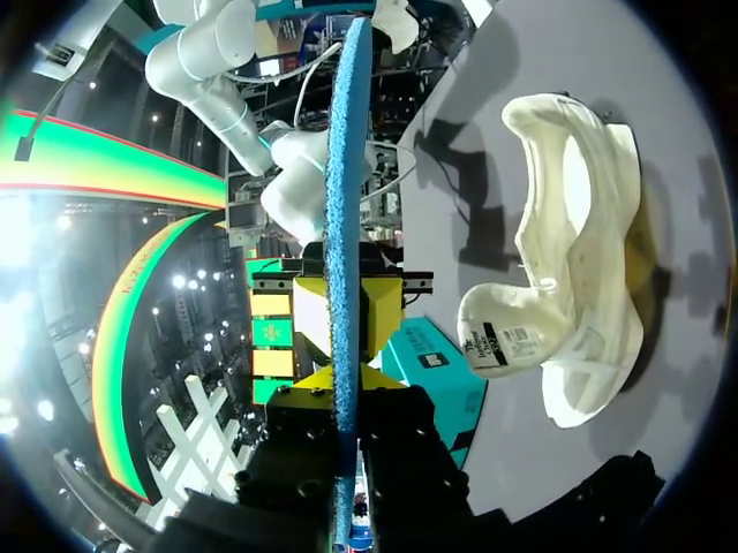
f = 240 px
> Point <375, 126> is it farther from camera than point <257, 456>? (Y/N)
Y
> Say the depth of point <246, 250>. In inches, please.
261.7
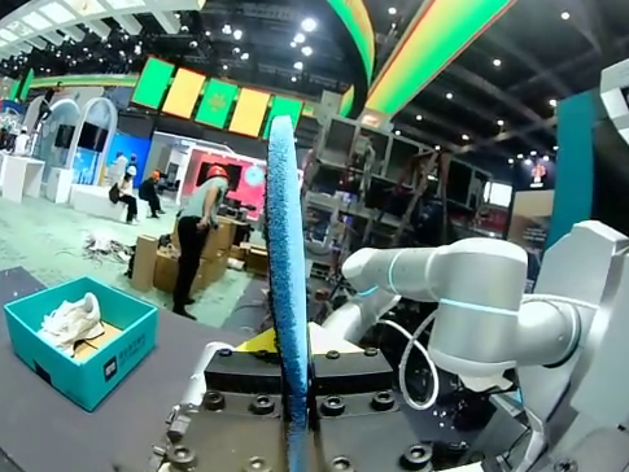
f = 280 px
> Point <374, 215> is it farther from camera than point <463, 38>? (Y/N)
N
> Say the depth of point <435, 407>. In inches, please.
69.0
